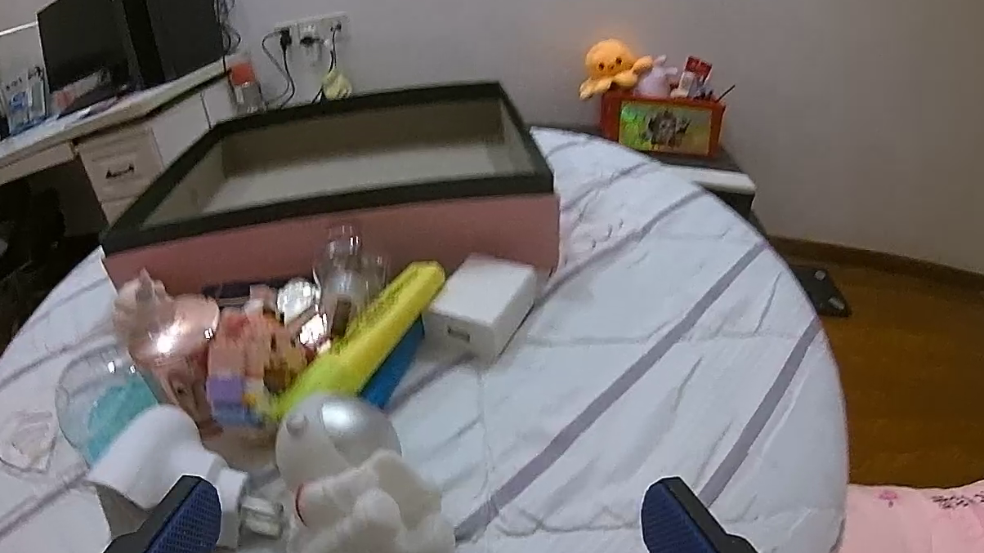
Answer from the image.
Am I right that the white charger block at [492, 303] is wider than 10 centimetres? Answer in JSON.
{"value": false}

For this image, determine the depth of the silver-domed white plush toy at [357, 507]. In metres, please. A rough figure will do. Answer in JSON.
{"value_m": 0.14}

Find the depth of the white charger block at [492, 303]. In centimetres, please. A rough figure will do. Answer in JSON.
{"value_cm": 23}

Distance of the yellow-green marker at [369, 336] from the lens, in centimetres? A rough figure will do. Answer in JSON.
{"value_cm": 21}

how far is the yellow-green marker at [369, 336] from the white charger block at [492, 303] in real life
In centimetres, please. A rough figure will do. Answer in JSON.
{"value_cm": 6}

